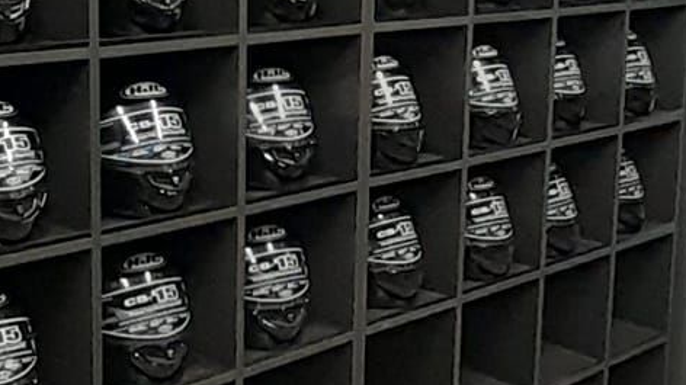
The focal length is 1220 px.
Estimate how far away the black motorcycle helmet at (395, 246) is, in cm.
297.9
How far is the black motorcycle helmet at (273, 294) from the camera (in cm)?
270.9
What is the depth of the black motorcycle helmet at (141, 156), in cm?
241.2
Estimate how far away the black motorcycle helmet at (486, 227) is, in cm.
326.8
